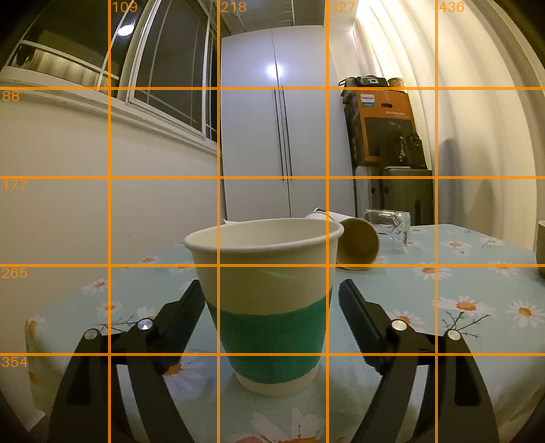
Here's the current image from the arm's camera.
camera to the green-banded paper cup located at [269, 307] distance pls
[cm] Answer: approximately 7.0 cm
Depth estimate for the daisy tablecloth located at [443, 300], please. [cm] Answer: approximately 14.7 cm
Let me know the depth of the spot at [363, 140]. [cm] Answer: approximately 118.9 cm
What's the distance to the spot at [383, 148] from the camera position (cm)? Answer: approximately 108.1 cm
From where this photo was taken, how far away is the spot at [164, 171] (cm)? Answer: approximately 91.3 cm
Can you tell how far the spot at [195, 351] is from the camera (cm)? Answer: approximately 12.9 cm
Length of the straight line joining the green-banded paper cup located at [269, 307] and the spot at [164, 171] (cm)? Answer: approximately 104.8 cm
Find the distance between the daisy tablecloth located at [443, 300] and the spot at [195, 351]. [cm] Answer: approximately 22.5 cm
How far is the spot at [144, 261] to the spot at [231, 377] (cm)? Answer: approximately 35.9 cm
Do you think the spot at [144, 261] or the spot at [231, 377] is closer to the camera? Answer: the spot at [231, 377]
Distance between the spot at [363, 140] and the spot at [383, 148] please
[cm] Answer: approximately 15.8 cm
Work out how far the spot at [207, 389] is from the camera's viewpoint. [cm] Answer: approximately 9.3 cm
